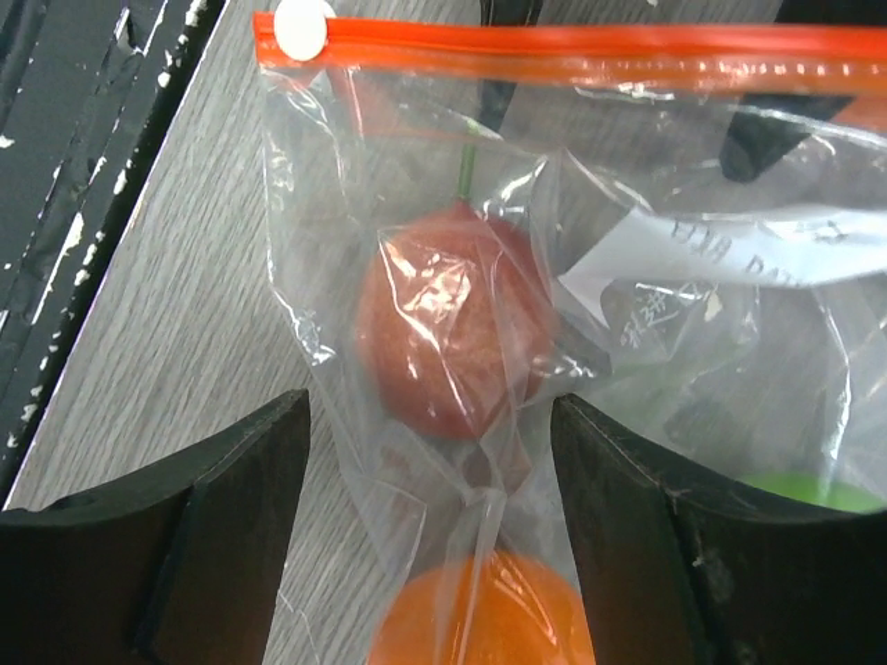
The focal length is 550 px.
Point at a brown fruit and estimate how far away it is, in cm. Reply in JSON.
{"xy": [458, 322], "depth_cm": 15.2}
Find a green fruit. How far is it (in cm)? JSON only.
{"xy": [801, 488], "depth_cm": 20.5}
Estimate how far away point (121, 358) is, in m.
0.19
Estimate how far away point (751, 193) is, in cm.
18.1
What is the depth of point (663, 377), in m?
0.20
